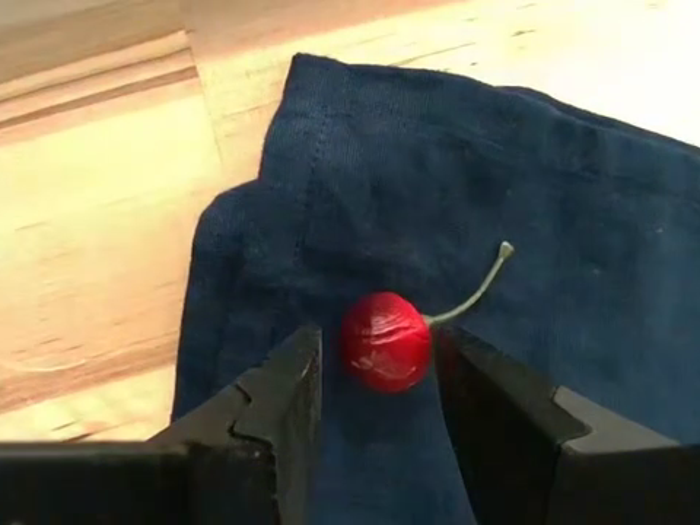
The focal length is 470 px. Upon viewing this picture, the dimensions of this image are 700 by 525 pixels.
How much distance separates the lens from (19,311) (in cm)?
11.0

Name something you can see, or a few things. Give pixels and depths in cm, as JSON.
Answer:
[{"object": "red cherry", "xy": [385, 339], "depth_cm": 10.7}, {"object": "stem", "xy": [487, 283], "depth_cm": 12.1}]

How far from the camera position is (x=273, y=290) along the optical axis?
0.109m

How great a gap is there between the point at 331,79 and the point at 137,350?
0.080m

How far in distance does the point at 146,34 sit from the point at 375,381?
96mm

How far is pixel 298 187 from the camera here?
0.342ft

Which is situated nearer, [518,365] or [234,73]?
[518,365]

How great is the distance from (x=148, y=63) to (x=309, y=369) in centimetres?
7.9

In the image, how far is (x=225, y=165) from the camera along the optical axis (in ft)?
0.369

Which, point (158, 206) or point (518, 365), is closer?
point (518, 365)

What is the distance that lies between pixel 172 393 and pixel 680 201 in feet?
0.467

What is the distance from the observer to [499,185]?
0.117 metres

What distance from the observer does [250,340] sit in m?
0.111

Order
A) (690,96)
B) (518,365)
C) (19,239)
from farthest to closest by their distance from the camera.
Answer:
(690,96)
(19,239)
(518,365)

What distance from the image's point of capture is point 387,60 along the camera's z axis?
11.4 cm

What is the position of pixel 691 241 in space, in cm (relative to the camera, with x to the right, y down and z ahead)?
(9.3, -0.6, 12.9)

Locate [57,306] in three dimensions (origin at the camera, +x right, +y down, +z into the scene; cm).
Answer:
(-7.0, 1.1, 11.1)

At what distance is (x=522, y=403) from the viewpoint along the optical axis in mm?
69
